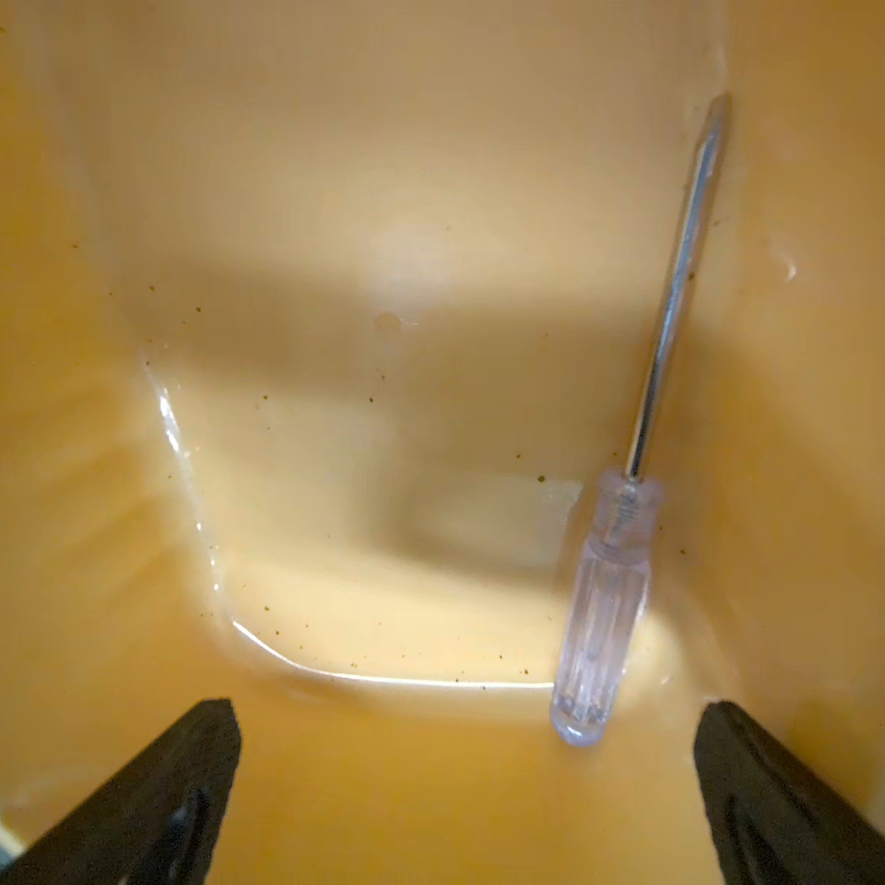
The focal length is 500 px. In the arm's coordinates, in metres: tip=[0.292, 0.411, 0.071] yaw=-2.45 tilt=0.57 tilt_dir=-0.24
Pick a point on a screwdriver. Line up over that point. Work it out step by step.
Screwdriver: pixel (627, 506)
Going straight down, the gripper lands at: (519, 633)
Error right in the picture ≈ 0.029 m
Error up in the picture ≈ 0.036 m
Picture right, in the arm's axes = (cos(yaw), sin(yaw)) = (cos(-2.45), sin(-2.45)) = (-0.770, -0.638)
Picture up, in the arm's axes = (-sin(yaw), cos(yaw)) = (0.638, -0.770)
Move = error right × picture right + error up × picture up = 0.029 × (-0.770, -0.638) + 0.036 × (0.638, -0.770) = (0.001, -0.046) m
Goal = tip + move = (0.292, 0.411) + (0.001, -0.046) = (0.293, 0.365) m
Distance to move = √(0.001² + (-0.046)²) = 0.046 m
Lined up already (within 0.02 m)? 0.046 ≥ 0.02, so no
